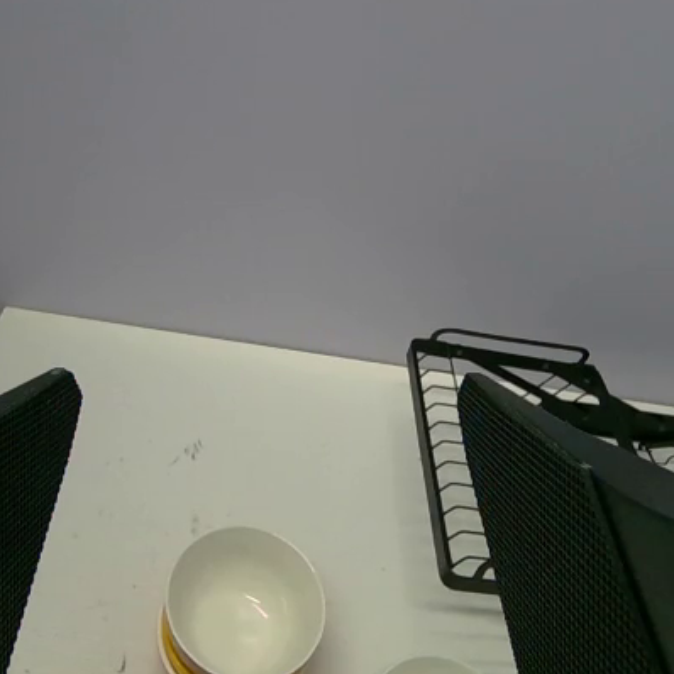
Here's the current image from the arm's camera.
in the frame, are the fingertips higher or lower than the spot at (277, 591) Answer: The fingertips are higher in the frame.
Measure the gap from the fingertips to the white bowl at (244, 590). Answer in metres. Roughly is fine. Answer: I estimate 0.41 m.
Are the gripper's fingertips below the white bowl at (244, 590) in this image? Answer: No.
